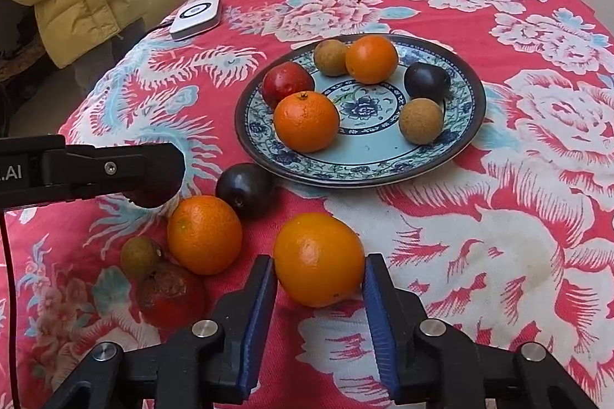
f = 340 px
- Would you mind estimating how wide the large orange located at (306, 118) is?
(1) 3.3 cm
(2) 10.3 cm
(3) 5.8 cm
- 1
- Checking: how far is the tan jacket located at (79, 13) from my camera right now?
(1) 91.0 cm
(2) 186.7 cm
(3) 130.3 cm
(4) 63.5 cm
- 4
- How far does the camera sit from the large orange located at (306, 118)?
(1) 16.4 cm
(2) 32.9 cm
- 1
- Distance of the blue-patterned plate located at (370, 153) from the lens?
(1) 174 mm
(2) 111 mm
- 1
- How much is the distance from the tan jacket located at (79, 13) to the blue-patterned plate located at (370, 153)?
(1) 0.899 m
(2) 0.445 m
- 1
